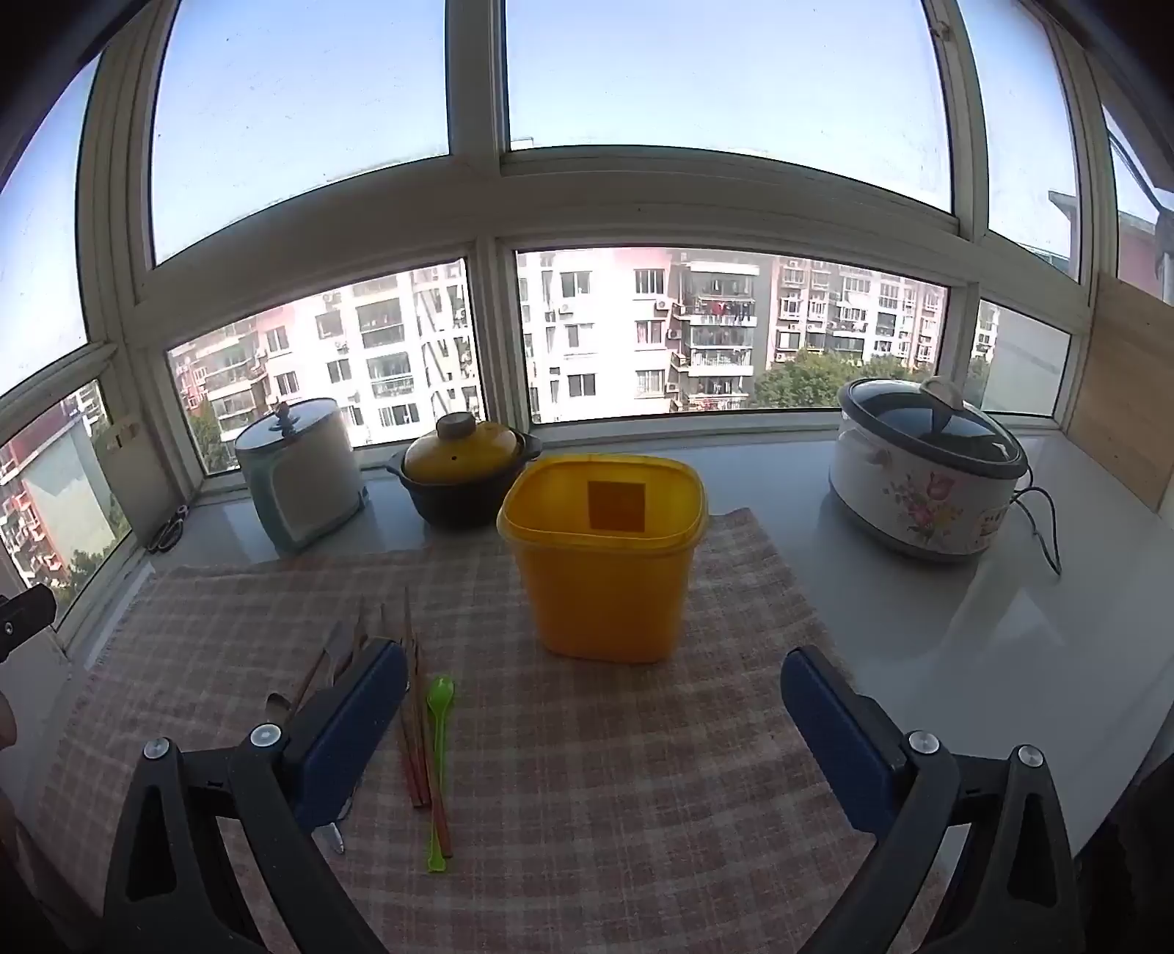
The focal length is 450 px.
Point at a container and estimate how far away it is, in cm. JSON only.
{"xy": [642, 508], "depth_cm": 38.9}
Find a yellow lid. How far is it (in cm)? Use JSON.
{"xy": [462, 452], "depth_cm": 50.2}
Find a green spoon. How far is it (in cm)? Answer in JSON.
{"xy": [442, 687], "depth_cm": 34.4}
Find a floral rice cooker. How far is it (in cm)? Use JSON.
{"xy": [927, 472], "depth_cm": 36.9}
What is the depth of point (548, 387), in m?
0.691
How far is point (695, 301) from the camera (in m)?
0.634
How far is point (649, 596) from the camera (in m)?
0.307
